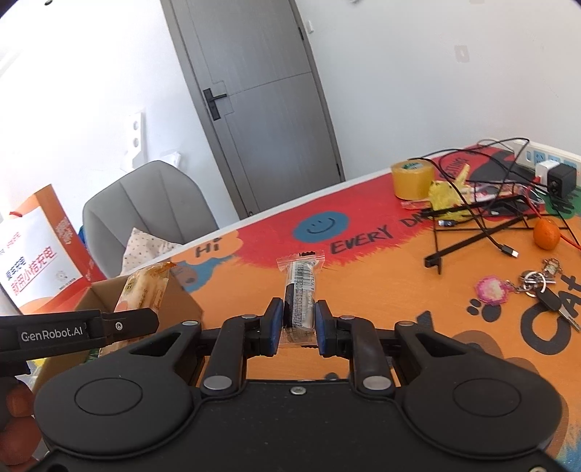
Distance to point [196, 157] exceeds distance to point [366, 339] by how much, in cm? roughly 165.9 centimetres
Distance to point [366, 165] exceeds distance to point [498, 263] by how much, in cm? roughly 134.4 centimetres
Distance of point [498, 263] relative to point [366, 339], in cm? roughly 28.8 centimetres
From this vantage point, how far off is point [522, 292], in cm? roughly 21.8 centimetres
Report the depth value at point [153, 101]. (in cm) roughly 147.2 centimetres
